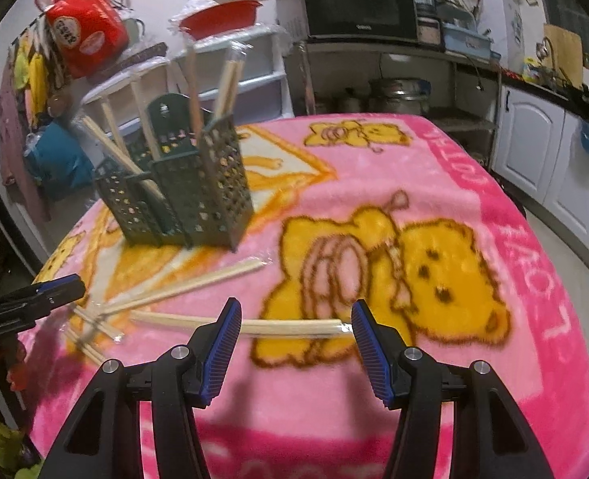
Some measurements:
shallower of pixel (163, 289) and pixel (312, 59) - pixel (163, 289)
pixel (424, 70) camera distance - 106 centimetres
nearer of pixel (457, 417) and pixel (346, 158) - pixel (457, 417)
camera depth of pixel (311, 370) - 14 centimetres
Euclidean distance pixel (163, 289) to pixel (346, 158) - 31 centimetres
pixel (250, 287) → pixel (457, 417) length - 18 centimetres
measured depth of pixel (250, 287) - 21 centimetres
dist pixel (424, 70) to pixel (312, 59) - 71 centimetres
